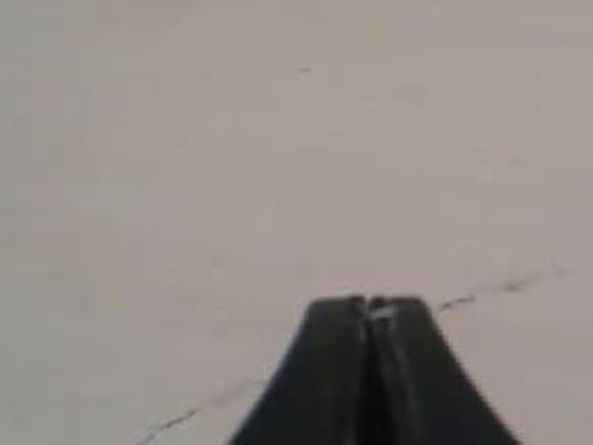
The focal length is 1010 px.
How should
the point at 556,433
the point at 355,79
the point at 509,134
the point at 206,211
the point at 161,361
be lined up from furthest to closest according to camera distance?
1. the point at 355,79
2. the point at 509,134
3. the point at 206,211
4. the point at 161,361
5. the point at 556,433

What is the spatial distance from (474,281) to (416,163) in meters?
0.080

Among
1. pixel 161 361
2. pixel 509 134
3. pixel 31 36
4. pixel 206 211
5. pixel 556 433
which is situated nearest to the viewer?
pixel 556 433

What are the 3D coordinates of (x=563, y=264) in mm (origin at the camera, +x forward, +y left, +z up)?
(408, -108, -17)

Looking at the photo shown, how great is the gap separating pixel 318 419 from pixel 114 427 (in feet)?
0.901

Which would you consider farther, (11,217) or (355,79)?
(355,79)

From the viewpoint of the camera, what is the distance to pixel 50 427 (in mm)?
355

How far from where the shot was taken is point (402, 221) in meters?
0.432

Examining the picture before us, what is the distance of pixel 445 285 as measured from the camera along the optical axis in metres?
0.400

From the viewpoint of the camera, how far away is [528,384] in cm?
36.2

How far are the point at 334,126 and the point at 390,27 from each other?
107mm

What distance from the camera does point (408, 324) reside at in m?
0.109

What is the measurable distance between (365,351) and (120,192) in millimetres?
360

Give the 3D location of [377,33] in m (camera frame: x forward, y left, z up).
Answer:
(0.559, -0.045, 0.105)

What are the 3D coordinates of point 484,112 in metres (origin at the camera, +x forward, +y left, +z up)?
(0.495, -0.093, 0.054)

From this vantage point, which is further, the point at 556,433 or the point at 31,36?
the point at 31,36

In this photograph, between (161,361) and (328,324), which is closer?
(328,324)

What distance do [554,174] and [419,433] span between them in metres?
0.385

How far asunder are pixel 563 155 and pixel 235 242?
0.160 m

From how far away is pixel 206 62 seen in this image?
0.538 m

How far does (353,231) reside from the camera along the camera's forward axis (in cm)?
42.7

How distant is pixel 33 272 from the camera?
0.413 m

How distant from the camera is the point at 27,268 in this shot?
41.5 centimetres
